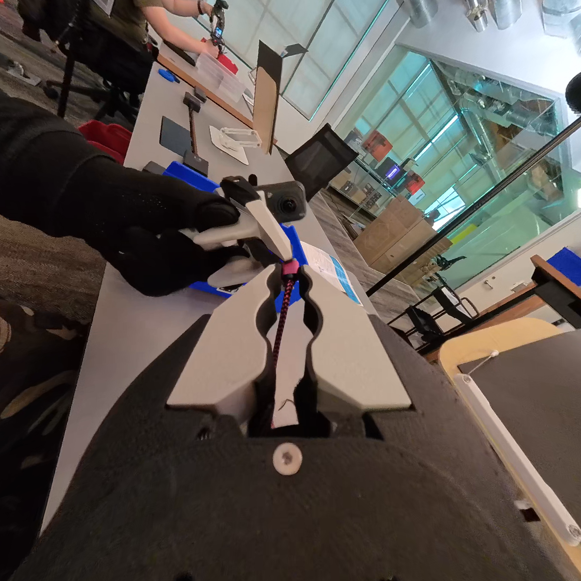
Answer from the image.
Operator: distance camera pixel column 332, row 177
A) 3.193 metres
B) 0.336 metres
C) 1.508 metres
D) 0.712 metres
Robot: C) 1.508 metres
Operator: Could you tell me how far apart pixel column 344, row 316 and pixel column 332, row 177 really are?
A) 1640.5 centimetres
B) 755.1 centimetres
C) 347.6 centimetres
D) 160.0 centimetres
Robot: D) 160.0 centimetres
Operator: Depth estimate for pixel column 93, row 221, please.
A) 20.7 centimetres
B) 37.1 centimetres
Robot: A) 20.7 centimetres
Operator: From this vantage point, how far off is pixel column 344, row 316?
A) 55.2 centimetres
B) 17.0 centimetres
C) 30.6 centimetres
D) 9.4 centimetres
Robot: D) 9.4 centimetres
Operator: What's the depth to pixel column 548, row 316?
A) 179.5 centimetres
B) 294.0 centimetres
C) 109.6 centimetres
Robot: B) 294.0 centimetres
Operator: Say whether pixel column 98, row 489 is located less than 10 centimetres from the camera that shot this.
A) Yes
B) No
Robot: A) Yes
